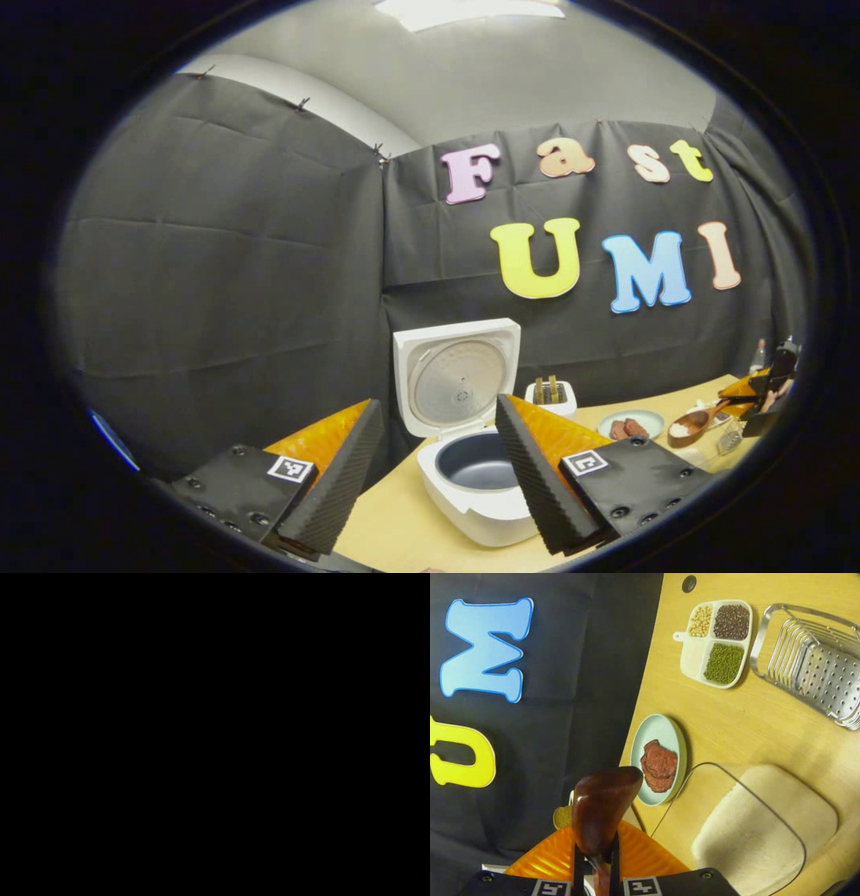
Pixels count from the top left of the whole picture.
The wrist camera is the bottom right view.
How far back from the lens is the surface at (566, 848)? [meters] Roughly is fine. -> 0.09
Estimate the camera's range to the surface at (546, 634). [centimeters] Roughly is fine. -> 48
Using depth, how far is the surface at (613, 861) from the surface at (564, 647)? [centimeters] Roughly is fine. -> 58
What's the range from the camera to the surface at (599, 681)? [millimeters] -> 596
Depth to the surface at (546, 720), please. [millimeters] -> 608
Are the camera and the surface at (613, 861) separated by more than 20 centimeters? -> Nope
